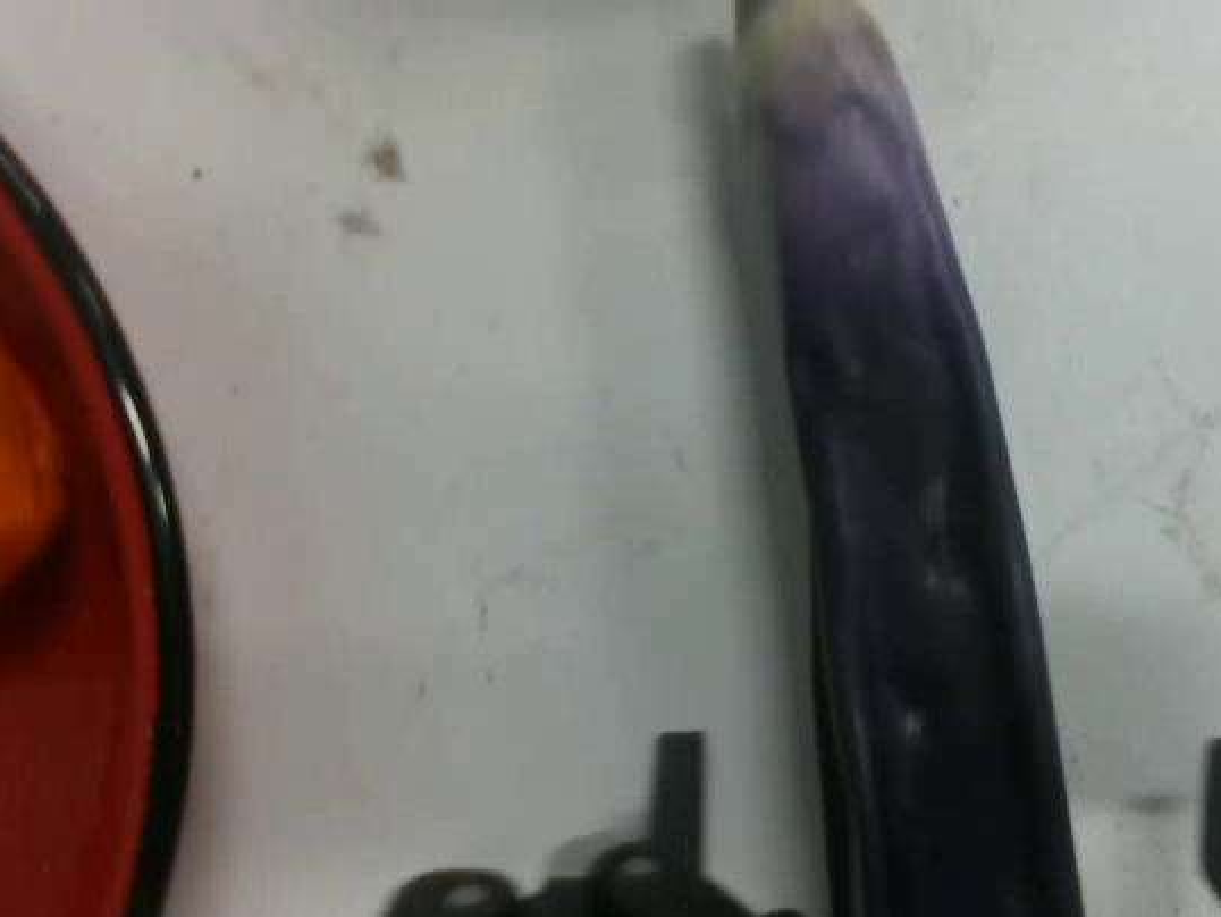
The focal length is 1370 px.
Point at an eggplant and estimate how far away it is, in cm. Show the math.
Pixel: (906, 523)
Endpoints: (812, 515), (1012, 489)
Size in the image = sqrt((1012 - 812)^2 + (515 - 489)^2) = 202 px
Actual size ≈ 3.1 cm
Distance from the camera = focal length * actual size / size in the image = 1370 * 3.1 / 202 = 21.0 cm
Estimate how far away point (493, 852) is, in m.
0.231
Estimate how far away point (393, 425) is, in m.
0.237
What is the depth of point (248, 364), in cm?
24.0
